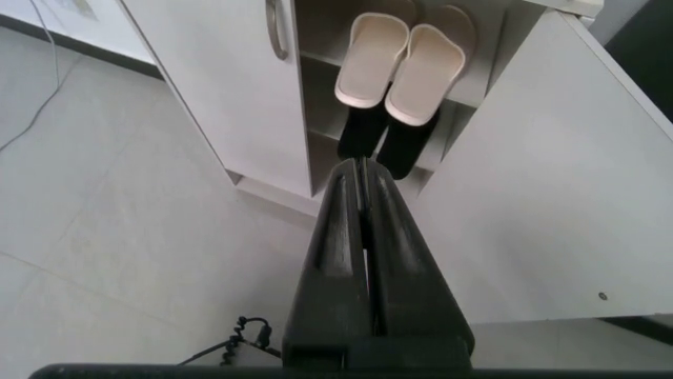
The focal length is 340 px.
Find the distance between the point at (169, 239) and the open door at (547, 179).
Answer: approximately 1060 millimeters
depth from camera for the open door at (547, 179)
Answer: approximately 402 millimeters
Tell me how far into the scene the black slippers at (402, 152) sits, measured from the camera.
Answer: approximately 762 millimeters
